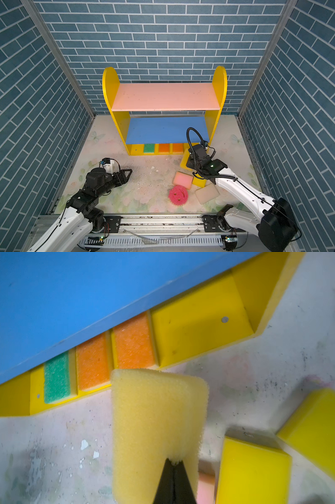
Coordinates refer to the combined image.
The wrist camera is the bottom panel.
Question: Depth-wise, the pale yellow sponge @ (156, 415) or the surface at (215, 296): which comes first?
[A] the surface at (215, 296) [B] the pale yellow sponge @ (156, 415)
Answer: B

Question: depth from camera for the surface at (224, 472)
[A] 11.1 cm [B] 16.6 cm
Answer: B

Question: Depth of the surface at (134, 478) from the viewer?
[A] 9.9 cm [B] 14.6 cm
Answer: A

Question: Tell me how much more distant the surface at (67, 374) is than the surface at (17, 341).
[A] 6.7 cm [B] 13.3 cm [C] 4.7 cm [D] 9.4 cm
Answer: B

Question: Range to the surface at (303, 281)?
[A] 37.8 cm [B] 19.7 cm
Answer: B

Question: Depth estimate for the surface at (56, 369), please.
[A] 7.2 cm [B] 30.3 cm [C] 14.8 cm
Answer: B

